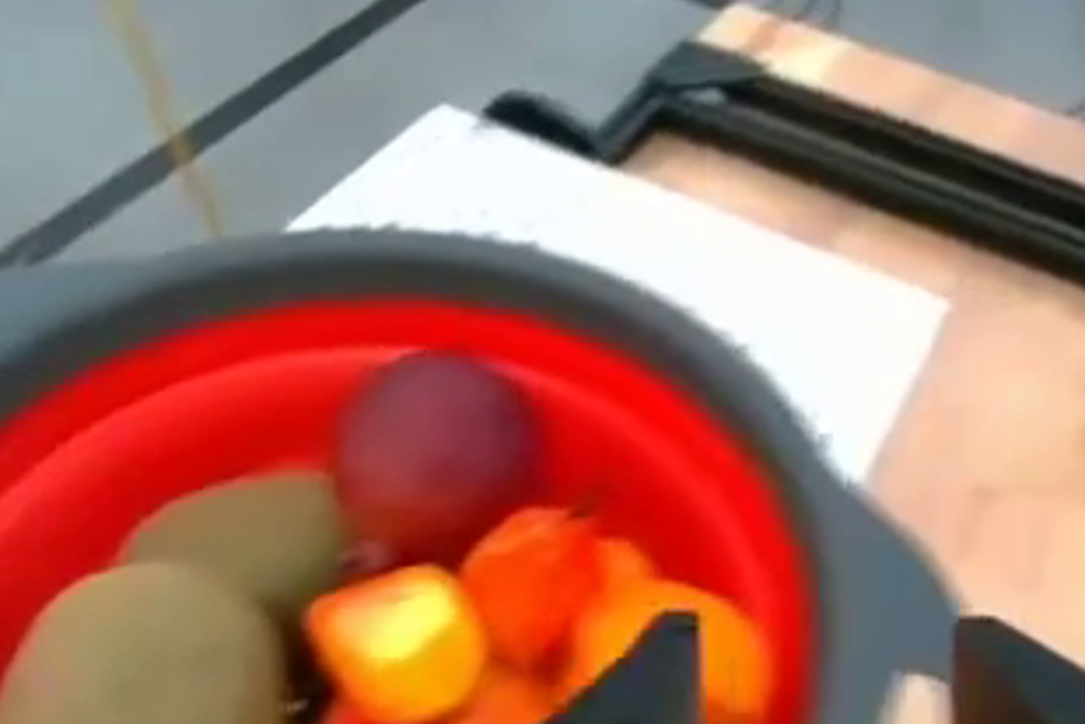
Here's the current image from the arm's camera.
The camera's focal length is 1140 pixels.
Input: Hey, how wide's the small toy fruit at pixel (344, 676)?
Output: About 2.8 centimetres.
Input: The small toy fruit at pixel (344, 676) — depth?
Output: Roughly 20.7 centimetres.
